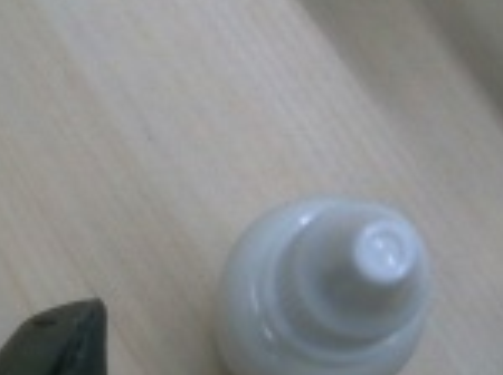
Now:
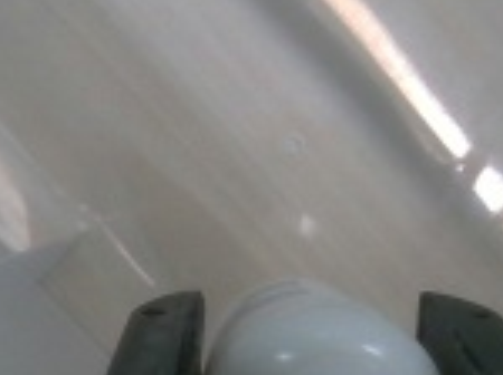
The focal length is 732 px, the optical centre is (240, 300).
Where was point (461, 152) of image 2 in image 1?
out of view
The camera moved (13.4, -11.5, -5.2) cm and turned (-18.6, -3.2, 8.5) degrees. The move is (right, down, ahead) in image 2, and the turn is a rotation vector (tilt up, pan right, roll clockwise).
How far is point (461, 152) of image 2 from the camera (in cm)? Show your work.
Match in image 1: out of view, so can't triangulate
Depth by eye ≈ 17.9 cm
